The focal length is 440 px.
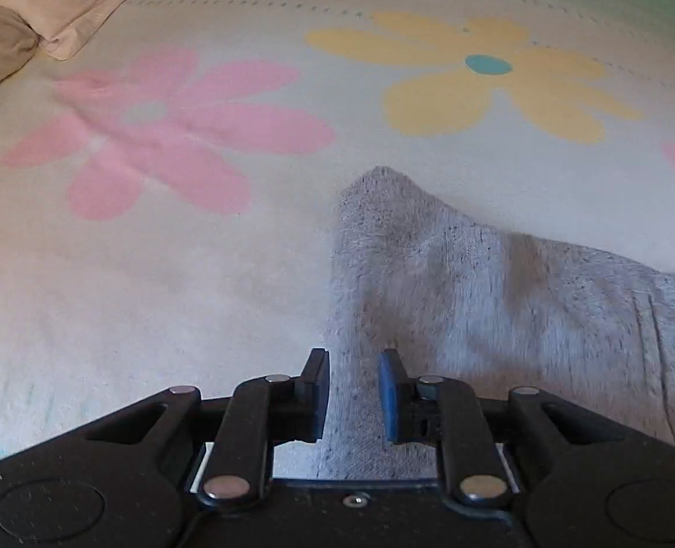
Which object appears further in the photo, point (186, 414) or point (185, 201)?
point (185, 201)

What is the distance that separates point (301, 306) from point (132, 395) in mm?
100

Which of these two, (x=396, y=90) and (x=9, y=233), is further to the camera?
(x=396, y=90)

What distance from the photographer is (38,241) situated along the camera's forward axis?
249 mm

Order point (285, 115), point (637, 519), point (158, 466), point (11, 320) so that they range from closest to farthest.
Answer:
1. point (637, 519)
2. point (158, 466)
3. point (11, 320)
4. point (285, 115)

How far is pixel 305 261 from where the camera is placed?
0.807 feet

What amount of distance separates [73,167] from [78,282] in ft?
0.369

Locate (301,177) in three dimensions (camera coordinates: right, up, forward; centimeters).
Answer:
(-2.4, 6.3, 28.3)

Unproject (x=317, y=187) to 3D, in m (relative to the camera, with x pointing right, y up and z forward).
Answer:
(-0.013, 0.056, 0.278)

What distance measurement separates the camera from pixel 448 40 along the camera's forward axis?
1.337 feet

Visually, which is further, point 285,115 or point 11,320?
point 285,115

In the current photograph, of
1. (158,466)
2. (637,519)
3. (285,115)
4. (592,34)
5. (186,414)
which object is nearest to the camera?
(637,519)

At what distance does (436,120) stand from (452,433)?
0.295m

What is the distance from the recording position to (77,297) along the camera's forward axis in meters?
0.227

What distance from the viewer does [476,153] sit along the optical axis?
305 millimetres

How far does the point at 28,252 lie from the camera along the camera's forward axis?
24.3 centimetres

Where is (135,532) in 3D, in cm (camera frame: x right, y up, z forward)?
(-2.8, -3.6, 4.8)

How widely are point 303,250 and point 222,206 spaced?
62mm

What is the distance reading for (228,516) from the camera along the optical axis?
0.183 ft

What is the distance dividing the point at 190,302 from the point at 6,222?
180 mm

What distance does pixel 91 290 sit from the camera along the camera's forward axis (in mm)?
230

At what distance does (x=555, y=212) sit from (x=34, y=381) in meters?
0.346

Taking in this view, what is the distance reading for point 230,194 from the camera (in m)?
0.273
